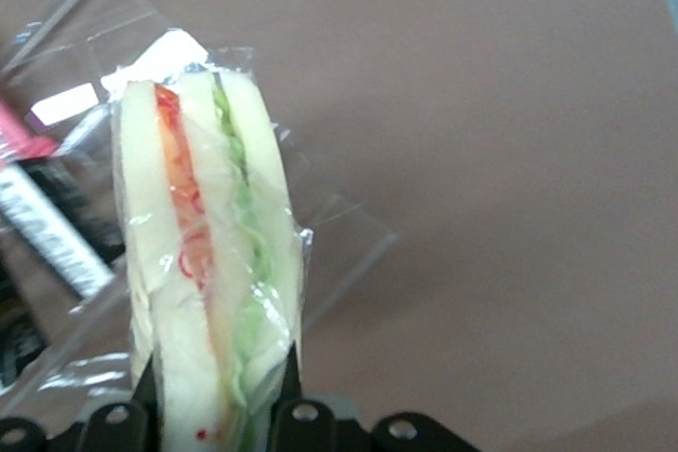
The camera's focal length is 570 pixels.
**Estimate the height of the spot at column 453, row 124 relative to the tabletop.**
0.000 m

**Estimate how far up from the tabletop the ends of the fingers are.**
0.266 m

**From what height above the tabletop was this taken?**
0.418 m

